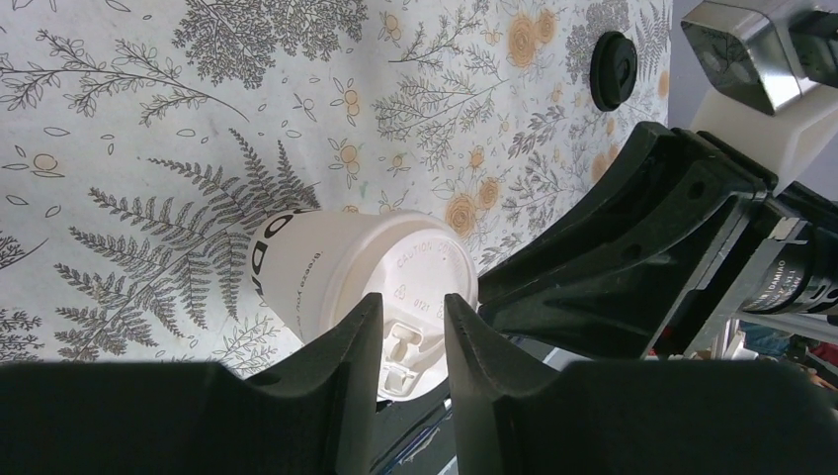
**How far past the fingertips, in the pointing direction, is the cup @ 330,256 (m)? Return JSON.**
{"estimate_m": 0.025}

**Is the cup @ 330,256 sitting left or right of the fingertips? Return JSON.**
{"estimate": "left"}

